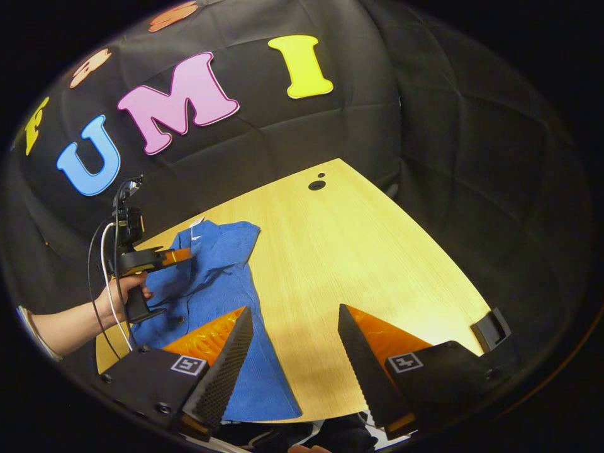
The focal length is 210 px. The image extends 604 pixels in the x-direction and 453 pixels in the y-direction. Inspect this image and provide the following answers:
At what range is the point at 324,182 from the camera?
0.636 metres

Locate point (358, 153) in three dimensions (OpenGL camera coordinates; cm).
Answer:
(23.6, 33.6, -75.3)

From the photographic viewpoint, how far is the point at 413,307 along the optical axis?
25.3 cm

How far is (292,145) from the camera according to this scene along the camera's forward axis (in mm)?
664

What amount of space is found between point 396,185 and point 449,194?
0.319 metres

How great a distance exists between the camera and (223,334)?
98mm

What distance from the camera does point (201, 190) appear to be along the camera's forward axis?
2.236 ft

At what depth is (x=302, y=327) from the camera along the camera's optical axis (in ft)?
0.943

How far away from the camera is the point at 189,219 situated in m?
0.744

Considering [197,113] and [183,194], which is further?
[183,194]

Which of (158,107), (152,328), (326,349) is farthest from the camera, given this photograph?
(158,107)

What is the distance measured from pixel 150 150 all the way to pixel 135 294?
0.550 metres

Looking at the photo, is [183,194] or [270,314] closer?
[270,314]

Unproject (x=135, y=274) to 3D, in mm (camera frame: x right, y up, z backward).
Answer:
(-272, -88, -238)

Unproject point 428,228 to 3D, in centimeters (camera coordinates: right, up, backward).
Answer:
(59.5, -0.7, -81.5)

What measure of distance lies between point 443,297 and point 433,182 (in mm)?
623

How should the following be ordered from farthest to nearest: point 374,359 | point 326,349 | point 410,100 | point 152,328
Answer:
point 410,100, point 152,328, point 326,349, point 374,359

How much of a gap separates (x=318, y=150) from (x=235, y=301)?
639mm

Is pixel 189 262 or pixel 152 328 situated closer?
pixel 152 328

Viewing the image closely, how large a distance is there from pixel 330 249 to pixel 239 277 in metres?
0.201

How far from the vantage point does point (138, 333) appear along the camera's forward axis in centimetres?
30.7

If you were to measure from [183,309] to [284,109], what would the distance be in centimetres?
70.7

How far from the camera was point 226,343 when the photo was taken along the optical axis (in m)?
0.088
